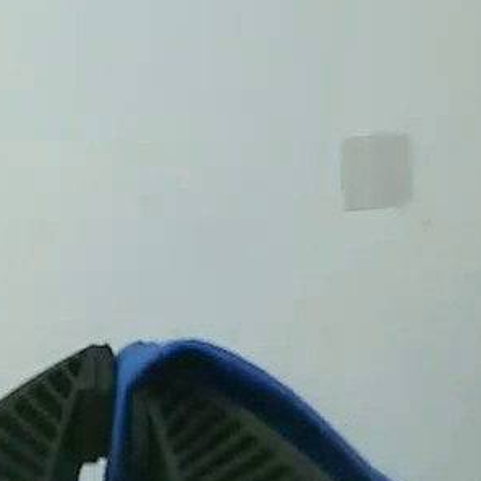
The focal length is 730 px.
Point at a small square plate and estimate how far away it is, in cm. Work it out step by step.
Pixel: (374, 172)
Edge pixels: (377, 133), (377, 209)
Size in pixels = 209 - 133 = 76 px
Real size ≈ 6.1 cm
Depth = focal length · real size / size in pixels = 730 · 6.1 / 76 = 58.6 cm
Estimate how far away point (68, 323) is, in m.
0.591
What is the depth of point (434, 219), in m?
0.598
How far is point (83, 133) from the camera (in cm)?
56.8
